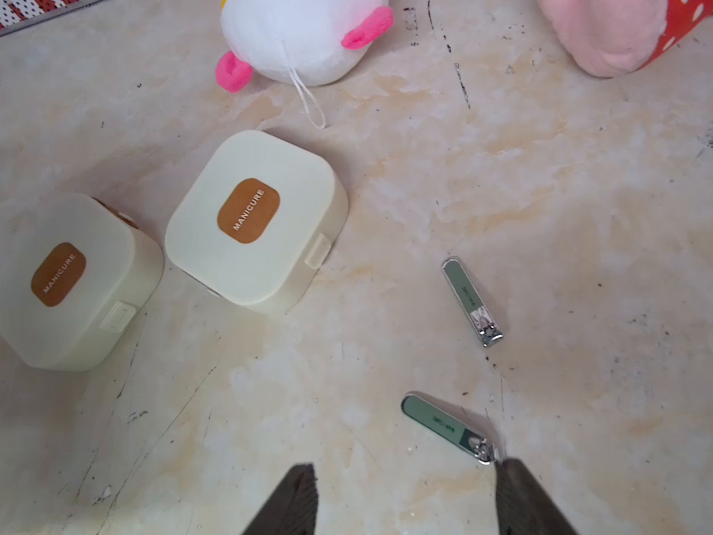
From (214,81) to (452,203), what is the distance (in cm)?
26.3

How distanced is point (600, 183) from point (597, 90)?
71mm

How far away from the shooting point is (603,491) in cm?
17.7

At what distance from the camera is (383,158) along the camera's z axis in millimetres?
290

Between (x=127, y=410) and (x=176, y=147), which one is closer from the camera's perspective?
(x=127, y=410)

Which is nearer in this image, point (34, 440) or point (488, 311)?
point (488, 311)

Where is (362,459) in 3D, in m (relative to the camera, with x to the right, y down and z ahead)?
(0.005, 0.105, 0.222)

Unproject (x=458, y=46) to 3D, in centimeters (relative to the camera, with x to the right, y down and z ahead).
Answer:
(8.4, -16.7, 30.6)

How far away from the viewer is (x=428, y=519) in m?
0.200

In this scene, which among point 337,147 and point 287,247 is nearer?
point 287,247

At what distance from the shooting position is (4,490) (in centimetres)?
29.1

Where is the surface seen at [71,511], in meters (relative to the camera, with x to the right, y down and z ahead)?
(-0.186, 0.151, 0.269)

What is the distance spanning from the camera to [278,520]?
7.8cm

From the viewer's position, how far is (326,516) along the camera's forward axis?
0.712ft

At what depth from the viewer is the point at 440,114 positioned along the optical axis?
0.288m

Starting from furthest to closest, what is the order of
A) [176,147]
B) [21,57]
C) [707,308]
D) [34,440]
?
[21,57]
[176,147]
[34,440]
[707,308]

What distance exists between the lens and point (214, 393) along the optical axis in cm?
26.7

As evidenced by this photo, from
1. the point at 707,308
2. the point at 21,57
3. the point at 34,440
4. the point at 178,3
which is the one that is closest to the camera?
the point at 707,308

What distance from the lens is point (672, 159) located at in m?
0.221

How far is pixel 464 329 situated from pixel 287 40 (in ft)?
0.704

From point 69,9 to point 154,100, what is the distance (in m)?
0.238

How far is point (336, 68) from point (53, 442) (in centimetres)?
32.4

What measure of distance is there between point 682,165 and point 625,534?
202 millimetres
